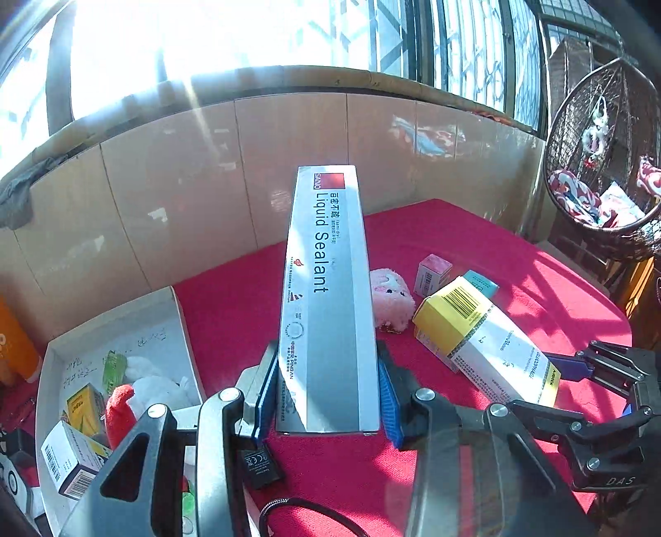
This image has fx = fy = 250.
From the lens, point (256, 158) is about 33.9 cm away.
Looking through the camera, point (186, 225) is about 32.8 cm away.
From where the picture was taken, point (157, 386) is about 17.4 cm away.
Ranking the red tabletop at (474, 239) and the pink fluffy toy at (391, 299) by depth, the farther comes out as the red tabletop.
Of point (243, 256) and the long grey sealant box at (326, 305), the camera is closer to the long grey sealant box at (326, 305).
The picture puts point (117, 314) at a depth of 25.5 cm.
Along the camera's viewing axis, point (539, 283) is 31.4 cm out.
